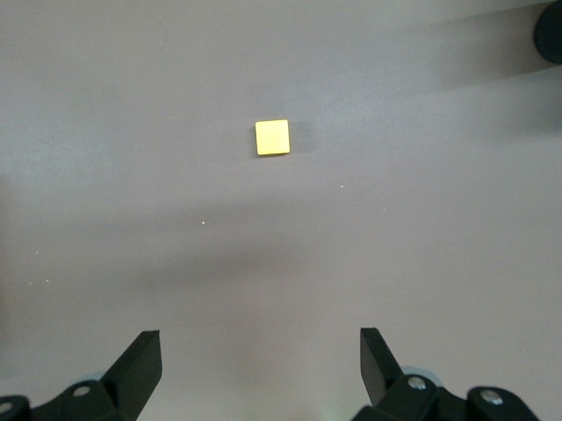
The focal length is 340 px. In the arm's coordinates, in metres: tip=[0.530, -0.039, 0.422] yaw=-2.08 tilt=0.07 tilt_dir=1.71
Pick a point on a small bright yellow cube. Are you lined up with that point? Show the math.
Small bright yellow cube: pixel (272, 133)
Going straight down, the gripper lands at: (287, 207)
Offset right in the picture ≈ -0.021 m
Offset up in the picture ≈ 0.121 m
Picture right, in the arm's axes = (cos(yaw), sin(yaw)) = (cos(-2.08), sin(-2.08)) = (-0.487, -0.873)
Picture up, in the arm's axes = (-sin(yaw), cos(yaw)) = (0.873, -0.487)
Move = offset right × picture right + offset up × picture up = -0.021 × (-0.487, -0.873) + 0.121 × (0.873, -0.487) = (0.116, -0.041) m
Goal = tip + move = (0.530, -0.039) + (0.116, -0.041) = (0.646, -0.080) m
Distance to move = √(0.116² + (-0.041)²) = 0.123 m
Lined up (within 0.02 m)? 0.123 ≥ 0.02, so no
